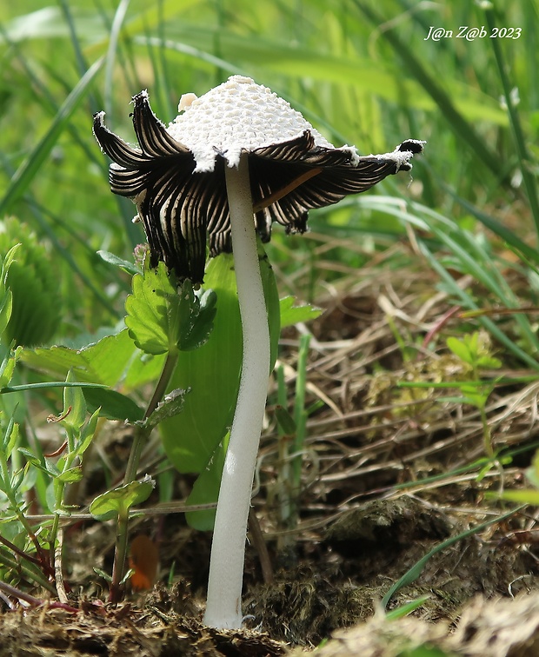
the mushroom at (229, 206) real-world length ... 10.0 centimeters.
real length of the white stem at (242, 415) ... 8.5 centimeters.
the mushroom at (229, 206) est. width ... 4.8 centimeters.
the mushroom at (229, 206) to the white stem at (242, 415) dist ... 4.0 centimeters.
